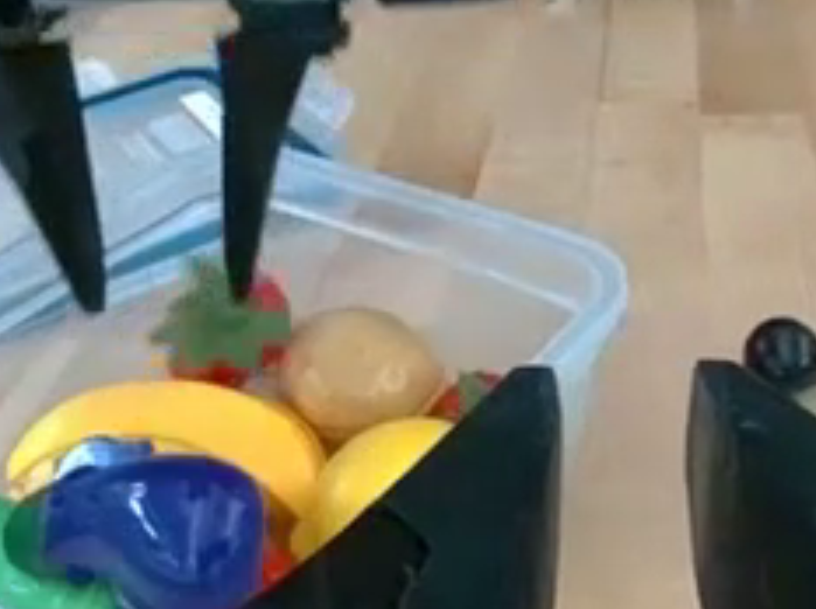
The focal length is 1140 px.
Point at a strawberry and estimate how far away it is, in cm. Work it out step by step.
Location: (222, 334)
Edge pixels: (165, 312), (283, 342)
Size in pixels = √((283 - 165)² + (342 - 312)²) = 122 px
Actual size ≈ 3.5 cm
Depth = focal length · actual size / size in pixels = 1140 · 3.5 / 122 = 32.7 cm
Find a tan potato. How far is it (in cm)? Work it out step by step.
Location: (362, 372)
Edge pixels: (308, 419), (405, 322)
Size in pixels = √((405 - 308)² + (419 - 322)²) = 137 px
Actual size ≈ 4.0 cm
Depth = focal length · actual size / size in pixels = 1140 · 4.0 / 137 = 33.3 cm
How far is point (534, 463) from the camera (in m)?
0.083
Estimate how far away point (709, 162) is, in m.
0.477
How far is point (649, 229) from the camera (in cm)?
43.5
